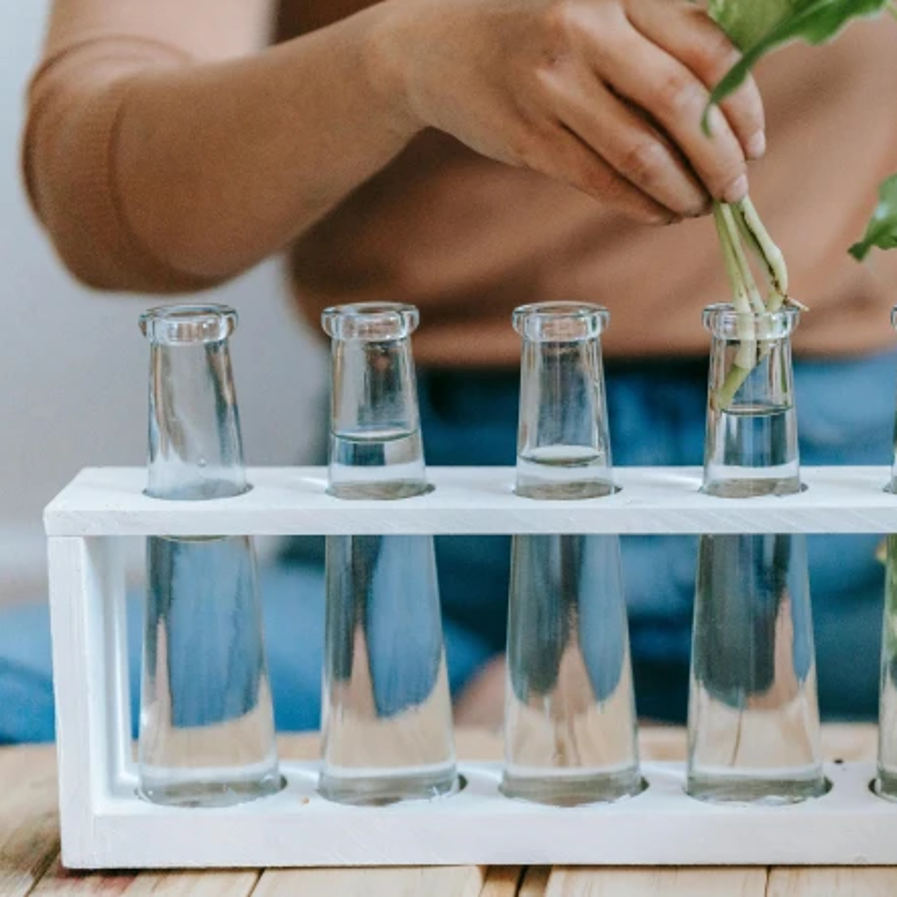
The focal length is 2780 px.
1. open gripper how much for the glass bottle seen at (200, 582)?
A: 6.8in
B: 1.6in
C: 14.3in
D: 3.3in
B: 1.6in
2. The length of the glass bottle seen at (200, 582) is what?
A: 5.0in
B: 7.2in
B: 7.2in
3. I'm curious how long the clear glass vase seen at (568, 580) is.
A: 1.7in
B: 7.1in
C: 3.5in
B: 7.1in
